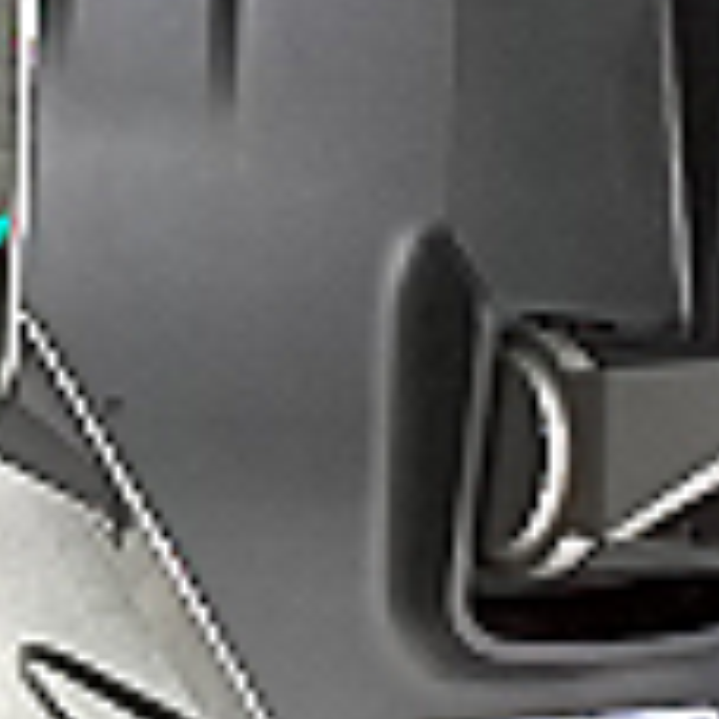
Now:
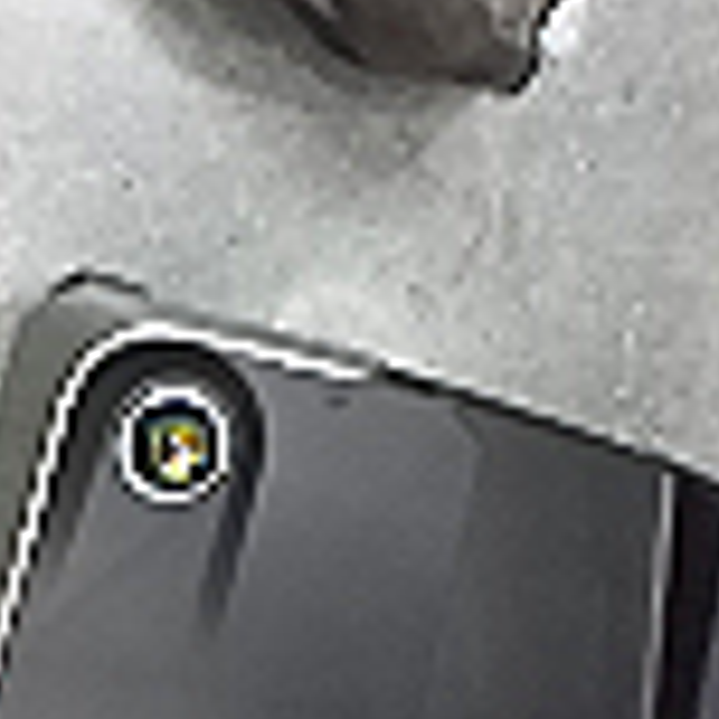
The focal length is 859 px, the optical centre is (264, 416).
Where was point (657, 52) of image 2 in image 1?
out of view
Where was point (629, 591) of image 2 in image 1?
[639, 82]
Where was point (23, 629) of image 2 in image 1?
[44, 117]
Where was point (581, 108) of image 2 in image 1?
out of view
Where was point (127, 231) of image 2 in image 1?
out of view
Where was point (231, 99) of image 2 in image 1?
out of view
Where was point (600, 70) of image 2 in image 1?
out of view
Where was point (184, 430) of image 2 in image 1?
out of view
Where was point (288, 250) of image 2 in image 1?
out of view
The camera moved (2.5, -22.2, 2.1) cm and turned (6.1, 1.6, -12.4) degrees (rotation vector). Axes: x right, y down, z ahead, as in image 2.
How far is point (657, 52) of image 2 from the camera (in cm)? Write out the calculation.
Same point in image 1: out of view, so can't triangulate
Depth by eye ≈ 82.6 cm
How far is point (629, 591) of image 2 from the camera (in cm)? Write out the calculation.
Same point in image 1: (639, 82)
Lens distortion: small
Without the rotation = (639, 82) rotated by (-6.1, -1.6, 12.4) degrees = (651, 267)
Shift in y = 267 - 591 = -324 px
Pixels from centre = 267 - 416 = -149 px
Depth = (focal length × move down - pixels from centre × move ahead) / shift = (859 × (-22.2) - (-149) × 2.1) / (-324) = (-19069.8 - (-312.9)) / (-324) = -18756.9 / (-324) = 57.9 cm
